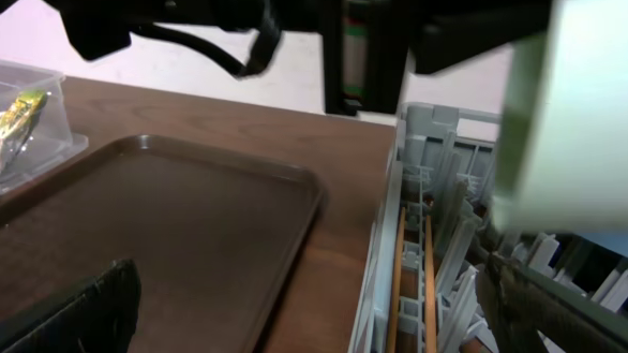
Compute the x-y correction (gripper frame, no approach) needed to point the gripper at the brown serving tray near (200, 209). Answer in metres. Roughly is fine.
0.11 m left, 0.14 m down.
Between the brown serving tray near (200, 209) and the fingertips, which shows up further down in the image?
The fingertips.
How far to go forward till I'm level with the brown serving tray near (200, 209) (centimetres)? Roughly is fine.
About 25 cm.
